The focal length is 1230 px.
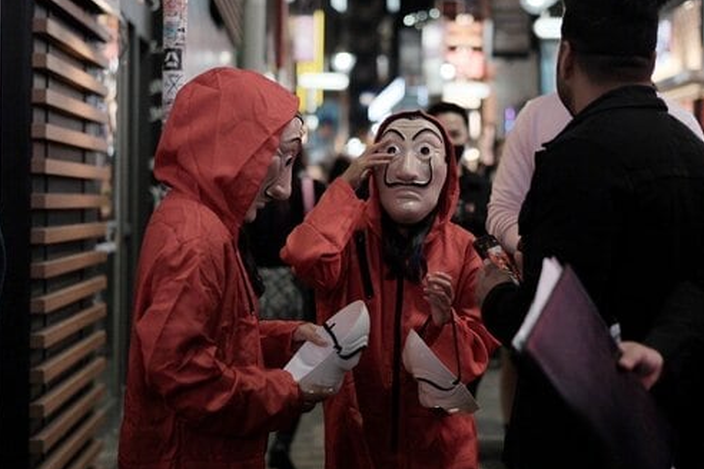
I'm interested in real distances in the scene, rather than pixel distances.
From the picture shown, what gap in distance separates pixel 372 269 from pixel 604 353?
2.21 metres

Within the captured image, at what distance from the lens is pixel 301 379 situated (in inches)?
148

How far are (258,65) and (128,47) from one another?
2768 mm

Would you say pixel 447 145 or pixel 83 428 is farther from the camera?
pixel 83 428

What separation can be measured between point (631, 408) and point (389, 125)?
2585mm

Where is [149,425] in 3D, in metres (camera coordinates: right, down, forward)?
(-0.61, 0.57, 3.69)

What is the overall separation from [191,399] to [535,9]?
24.1 metres

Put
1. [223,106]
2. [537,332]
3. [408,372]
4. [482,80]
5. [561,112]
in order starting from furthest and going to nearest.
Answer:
[482,80]
[561,112]
[408,372]
[223,106]
[537,332]

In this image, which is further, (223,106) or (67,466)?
(67,466)

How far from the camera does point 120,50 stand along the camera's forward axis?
26.6 ft

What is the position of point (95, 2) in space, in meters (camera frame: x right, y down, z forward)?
(-1.27, -1.15, 6.10)

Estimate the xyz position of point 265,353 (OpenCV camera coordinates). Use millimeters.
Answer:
(-308, 425, 4375)

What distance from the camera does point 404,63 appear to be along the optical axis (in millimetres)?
65249

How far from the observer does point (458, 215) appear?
8245 mm

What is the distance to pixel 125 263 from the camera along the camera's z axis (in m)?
9.42

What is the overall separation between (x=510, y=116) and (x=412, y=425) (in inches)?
1218

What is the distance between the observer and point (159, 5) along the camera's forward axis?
964cm

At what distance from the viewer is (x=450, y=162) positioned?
5.07 metres

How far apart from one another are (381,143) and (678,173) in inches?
80.5

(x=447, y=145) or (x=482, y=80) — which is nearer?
(x=447, y=145)

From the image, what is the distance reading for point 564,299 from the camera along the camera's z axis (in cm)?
252

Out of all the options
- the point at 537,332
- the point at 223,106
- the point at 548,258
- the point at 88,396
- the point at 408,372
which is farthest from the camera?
the point at 88,396

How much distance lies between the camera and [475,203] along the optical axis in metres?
8.41
